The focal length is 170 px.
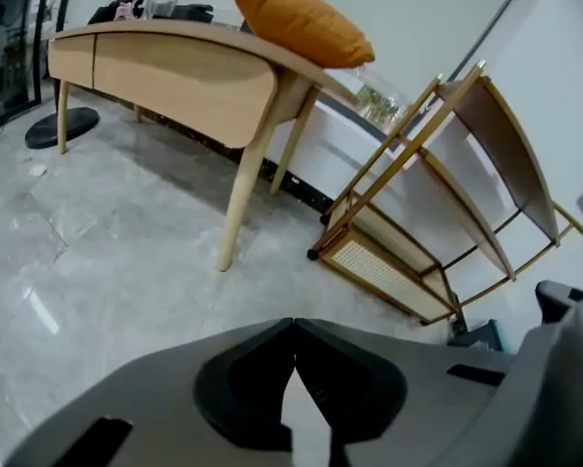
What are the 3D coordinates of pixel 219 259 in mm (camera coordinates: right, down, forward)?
(-176, 65, 406)

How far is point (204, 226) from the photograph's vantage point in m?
0.49

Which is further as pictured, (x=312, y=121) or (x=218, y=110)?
(x=312, y=121)

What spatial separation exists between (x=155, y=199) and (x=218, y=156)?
15.41 inches

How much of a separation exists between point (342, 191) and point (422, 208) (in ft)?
1.22

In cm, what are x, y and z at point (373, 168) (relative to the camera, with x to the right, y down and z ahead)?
(31.5, -25.3, 60.5)

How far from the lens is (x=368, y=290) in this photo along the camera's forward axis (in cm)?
61.5

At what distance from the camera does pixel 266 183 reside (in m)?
0.77

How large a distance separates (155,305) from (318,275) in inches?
18.50

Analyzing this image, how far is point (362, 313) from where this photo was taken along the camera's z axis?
1.809 ft

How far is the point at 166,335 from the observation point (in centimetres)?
28.1

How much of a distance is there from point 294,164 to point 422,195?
0.56 metres

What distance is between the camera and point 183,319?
0.32 m

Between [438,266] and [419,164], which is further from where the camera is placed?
[438,266]

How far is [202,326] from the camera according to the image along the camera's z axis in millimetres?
328

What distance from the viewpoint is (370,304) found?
597mm

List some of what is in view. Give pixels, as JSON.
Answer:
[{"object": "wooden table", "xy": [177, 71]}, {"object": "orange cushion", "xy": [300, 21]}]

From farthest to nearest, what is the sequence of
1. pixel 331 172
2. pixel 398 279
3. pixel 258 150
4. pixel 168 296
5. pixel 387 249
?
pixel 387 249 → pixel 331 172 → pixel 398 279 → pixel 168 296 → pixel 258 150
